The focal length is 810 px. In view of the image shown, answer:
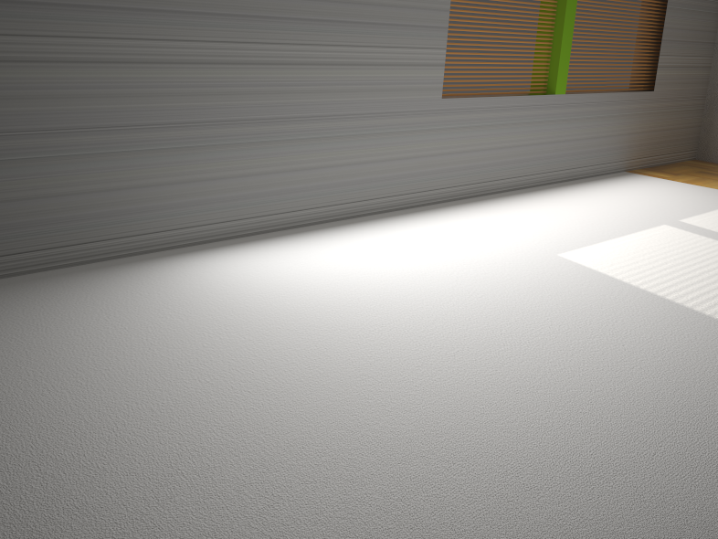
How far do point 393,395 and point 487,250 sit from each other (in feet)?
5.88

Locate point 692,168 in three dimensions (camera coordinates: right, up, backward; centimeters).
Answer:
(296, 90, -719)

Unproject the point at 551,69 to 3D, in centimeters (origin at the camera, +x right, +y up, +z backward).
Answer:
(138, 143, -573)

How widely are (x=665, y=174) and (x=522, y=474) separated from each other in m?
5.27

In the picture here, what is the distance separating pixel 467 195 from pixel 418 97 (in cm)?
87

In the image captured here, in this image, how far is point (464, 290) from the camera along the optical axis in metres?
3.51

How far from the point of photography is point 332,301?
3.25 metres

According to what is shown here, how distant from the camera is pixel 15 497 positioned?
1.86 meters

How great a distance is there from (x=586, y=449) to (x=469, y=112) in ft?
10.5

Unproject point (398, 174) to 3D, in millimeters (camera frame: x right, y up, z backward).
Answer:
(236, 567, -4770)

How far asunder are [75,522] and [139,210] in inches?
79.1

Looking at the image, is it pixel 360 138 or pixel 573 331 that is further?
pixel 360 138

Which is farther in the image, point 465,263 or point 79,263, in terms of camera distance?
point 465,263

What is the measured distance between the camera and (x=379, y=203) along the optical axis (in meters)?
4.72

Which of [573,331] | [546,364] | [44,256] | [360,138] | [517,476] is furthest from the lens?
[360,138]

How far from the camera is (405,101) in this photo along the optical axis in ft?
15.2

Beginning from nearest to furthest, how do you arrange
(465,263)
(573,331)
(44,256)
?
(573,331), (44,256), (465,263)

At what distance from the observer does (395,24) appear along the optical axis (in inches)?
174

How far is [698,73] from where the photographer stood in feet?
24.0

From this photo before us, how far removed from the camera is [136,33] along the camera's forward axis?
11.0 feet

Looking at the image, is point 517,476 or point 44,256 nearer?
point 517,476

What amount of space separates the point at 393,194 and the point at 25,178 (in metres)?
2.22

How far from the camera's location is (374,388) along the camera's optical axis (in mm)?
2532
